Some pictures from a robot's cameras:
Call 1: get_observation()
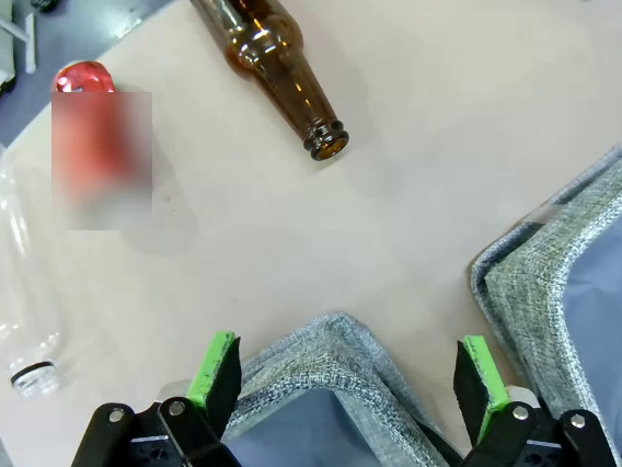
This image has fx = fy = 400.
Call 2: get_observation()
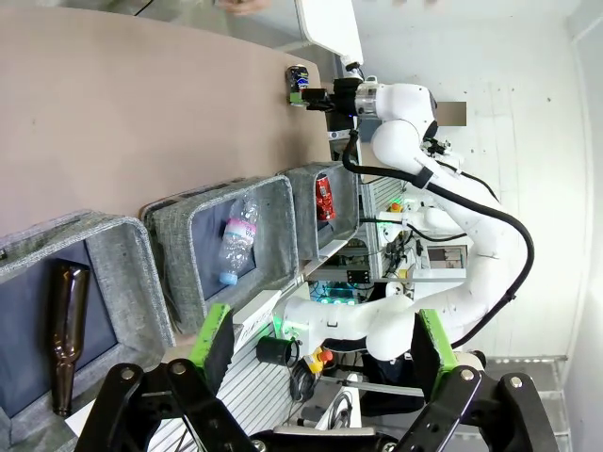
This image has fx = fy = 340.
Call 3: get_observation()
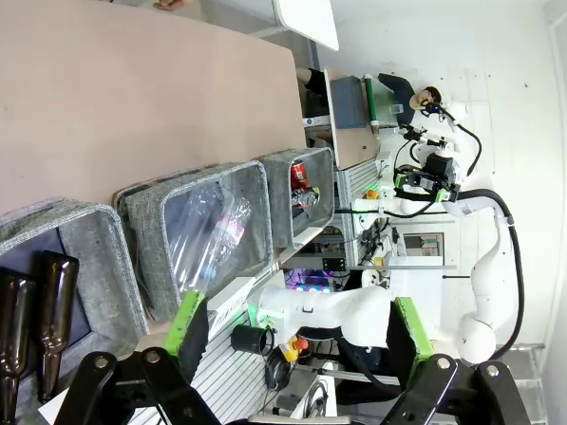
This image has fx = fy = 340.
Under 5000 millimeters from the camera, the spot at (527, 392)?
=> Yes
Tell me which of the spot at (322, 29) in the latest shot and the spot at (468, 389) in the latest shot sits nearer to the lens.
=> spot at (468, 389) in the latest shot
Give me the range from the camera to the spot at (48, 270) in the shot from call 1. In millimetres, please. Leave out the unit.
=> 292
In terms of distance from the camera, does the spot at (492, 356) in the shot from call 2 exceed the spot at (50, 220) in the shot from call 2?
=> Yes
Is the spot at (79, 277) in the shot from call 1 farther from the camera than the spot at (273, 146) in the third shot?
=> No
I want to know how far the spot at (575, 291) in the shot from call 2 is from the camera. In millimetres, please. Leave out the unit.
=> 3197
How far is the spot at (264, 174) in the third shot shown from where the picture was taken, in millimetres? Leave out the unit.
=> 661
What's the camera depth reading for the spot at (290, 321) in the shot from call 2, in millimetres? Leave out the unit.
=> 1052
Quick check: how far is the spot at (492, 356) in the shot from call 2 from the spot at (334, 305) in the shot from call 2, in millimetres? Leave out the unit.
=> 4097
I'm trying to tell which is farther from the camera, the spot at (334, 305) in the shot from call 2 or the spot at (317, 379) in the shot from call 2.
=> spot at (317, 379) in the shot from call 2
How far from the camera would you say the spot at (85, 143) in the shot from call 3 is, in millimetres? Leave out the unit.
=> 429
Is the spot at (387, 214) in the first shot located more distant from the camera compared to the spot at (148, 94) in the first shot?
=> No
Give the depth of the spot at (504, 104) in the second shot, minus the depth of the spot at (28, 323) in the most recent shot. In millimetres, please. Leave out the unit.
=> 2728
